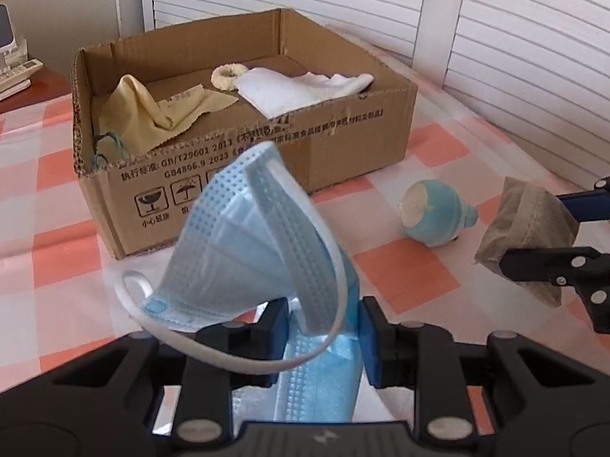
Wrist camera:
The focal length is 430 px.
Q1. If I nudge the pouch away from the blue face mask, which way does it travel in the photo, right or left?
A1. Right.

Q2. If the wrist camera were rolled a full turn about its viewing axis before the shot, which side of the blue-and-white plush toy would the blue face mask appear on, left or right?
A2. Left.

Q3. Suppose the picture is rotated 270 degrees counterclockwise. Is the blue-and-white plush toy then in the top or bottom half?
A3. Bottom.

